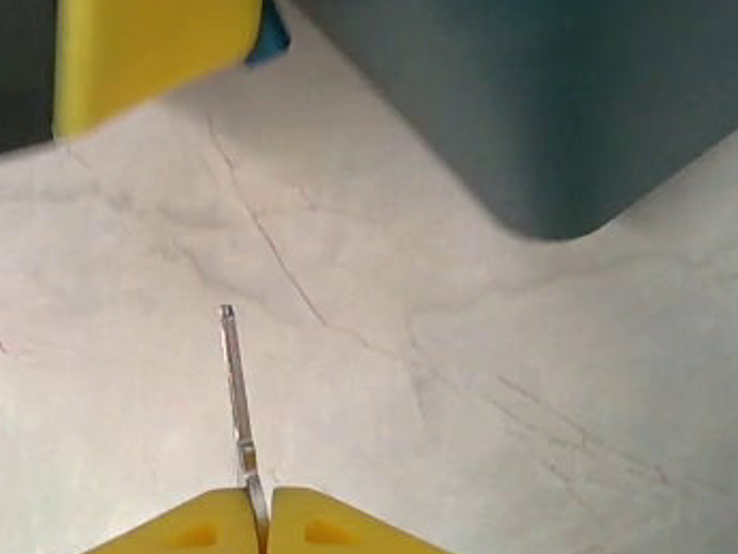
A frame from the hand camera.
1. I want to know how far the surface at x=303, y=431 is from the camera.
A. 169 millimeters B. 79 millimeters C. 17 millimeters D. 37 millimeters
A
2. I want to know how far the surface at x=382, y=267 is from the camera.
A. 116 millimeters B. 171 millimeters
B
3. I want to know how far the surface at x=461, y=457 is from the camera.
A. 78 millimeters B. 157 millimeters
B
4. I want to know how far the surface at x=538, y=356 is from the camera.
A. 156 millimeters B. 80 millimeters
A
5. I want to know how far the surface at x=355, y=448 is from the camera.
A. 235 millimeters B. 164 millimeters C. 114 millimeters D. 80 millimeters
B
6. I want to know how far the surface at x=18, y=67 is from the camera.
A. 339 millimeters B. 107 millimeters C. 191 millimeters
B
